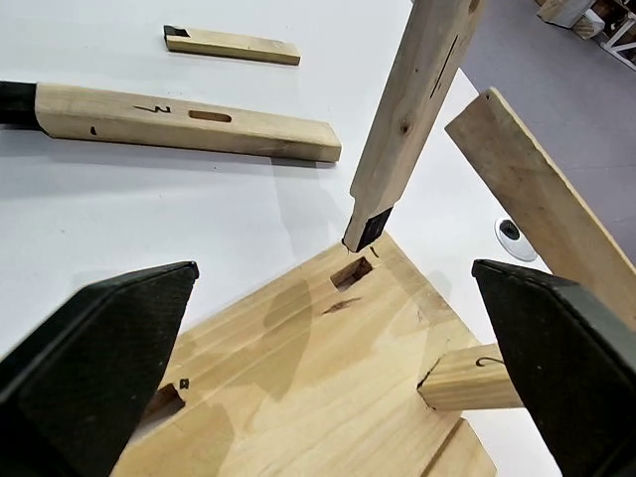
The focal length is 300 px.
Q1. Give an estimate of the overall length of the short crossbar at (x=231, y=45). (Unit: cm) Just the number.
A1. 14.4

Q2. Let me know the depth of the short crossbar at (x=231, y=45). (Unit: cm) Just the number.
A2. 31.8

